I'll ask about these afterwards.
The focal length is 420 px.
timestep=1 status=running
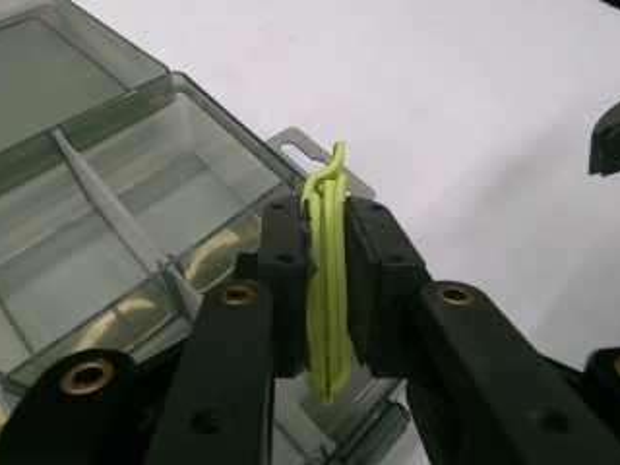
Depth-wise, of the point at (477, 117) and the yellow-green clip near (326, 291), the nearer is the yellow-green clip near (326, 291).
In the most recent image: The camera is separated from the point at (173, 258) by 4.6 inches.
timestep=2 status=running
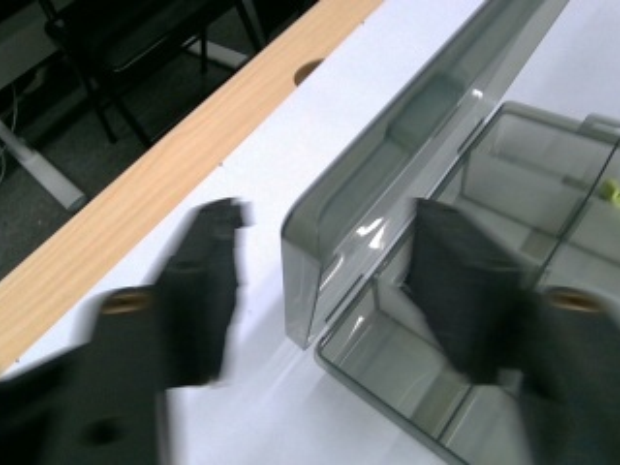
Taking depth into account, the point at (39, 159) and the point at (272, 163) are 56.9 inches apart.
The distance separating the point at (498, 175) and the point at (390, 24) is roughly 9.0 inches.
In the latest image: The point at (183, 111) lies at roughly 59.2 inches from the camera.
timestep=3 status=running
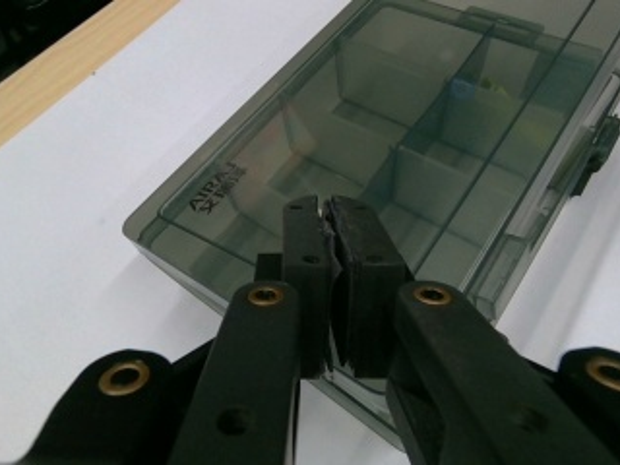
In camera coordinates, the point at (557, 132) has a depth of 7.3 inches.
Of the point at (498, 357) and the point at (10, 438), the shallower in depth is the point at (498, 357).
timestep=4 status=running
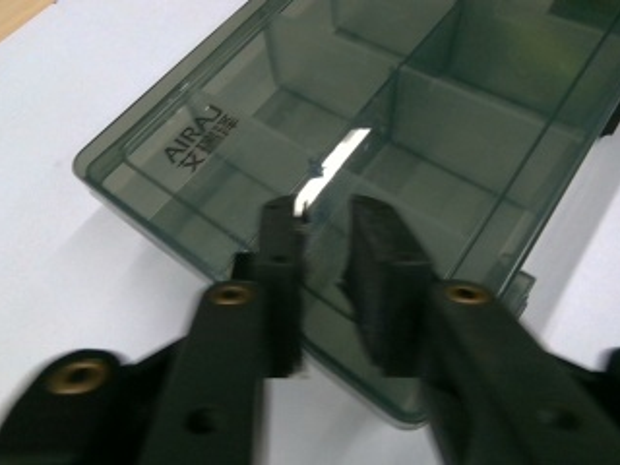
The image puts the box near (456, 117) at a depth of 6.0 inches.
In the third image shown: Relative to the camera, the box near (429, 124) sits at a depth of 8.1 inches.
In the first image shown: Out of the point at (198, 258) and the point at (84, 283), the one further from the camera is the point at (84, 283).
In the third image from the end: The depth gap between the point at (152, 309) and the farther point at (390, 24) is 12.8 inches.
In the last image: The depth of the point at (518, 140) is 5.6 inches.
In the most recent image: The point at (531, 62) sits 6.8 inches from the camera.
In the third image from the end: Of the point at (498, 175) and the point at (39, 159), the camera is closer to the point at (498, 175).
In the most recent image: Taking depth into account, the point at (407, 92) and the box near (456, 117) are 0.8 inches apart.
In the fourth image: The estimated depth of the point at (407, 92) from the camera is 6.1 inches.
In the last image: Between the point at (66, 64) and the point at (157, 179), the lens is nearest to the point at (157, 179).
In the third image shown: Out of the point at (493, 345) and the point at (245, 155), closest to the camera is the point at (493, 345).
